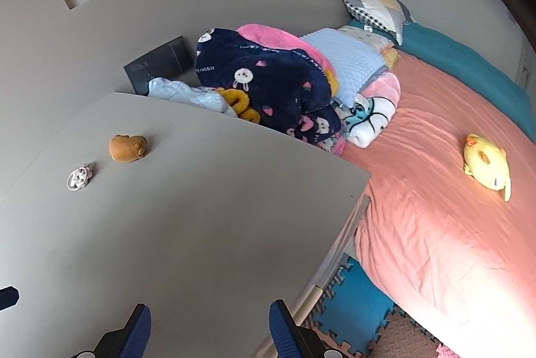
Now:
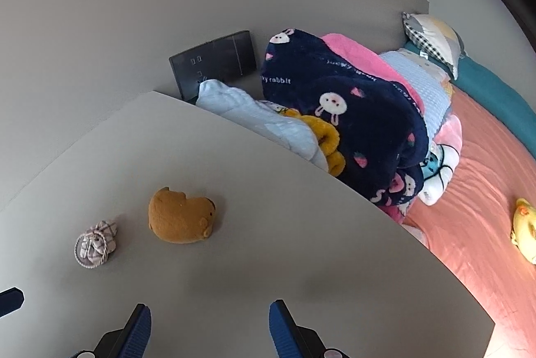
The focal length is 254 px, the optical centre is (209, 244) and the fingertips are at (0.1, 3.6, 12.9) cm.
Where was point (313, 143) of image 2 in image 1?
[221, 103]
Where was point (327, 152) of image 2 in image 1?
[239, 110]
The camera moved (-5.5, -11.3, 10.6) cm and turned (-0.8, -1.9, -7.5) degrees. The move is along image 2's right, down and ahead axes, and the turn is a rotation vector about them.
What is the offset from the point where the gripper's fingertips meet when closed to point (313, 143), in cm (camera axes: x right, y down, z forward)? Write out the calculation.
Match in image 1: (221, 103)
Lens distortion: too large to triangulate
Estimated depth: about 24.4 cm
Right of the camera: about 11.2 cm
Down from the camera: about -10.9 cm
Offset = (right, down, depth) - fingertips = (11.2, -10.9, 24.4) - (0.1, 3.6, 12.9) = (11.1, -14.5, 11.5) cm
Would closing now pinch that exact spot? no
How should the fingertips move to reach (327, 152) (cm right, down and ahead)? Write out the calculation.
Match in image 1: (239, 110)
Lens distortion: too large to triangulate
Estimated depth: about 28.4 cm
Right of the camera: about 15.1 cm
Down from the camera: about -11.7 cm
Offset = (right, down, depth) - fingertips = (15.1, -11.7, 28.4) - (0.1, 3.6, 12.9) = (15.0, -15.3, 15.5) cm
Would closing now pinch that exact spot? no
